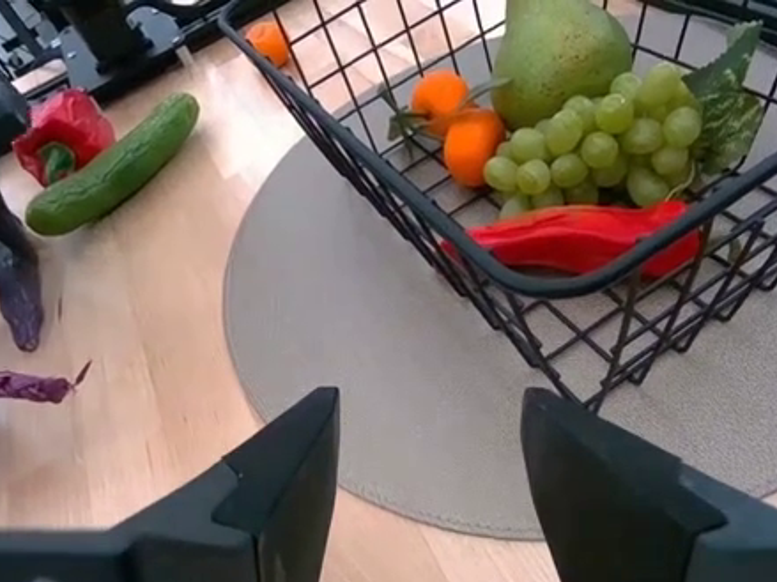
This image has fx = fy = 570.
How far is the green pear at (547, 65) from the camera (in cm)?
31.0
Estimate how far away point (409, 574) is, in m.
0.23
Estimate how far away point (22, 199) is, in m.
0.53
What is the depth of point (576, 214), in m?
0.27
